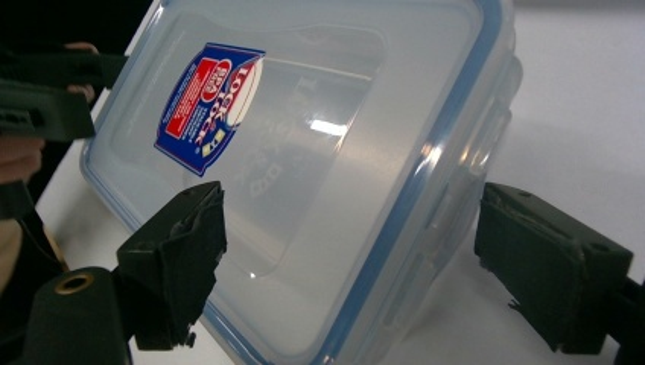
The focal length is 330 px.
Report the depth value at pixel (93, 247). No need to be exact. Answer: Approximately 29 centimetres
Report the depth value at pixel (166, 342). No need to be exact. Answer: Approximately 7 centimetres
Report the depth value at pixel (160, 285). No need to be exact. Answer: Approximately 6 centimetres
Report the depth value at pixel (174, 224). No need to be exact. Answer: Approximately 7 centimetres
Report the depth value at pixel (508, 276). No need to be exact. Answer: Approximately 8 centimetres
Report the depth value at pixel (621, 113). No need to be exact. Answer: Approximately 12 centimetres
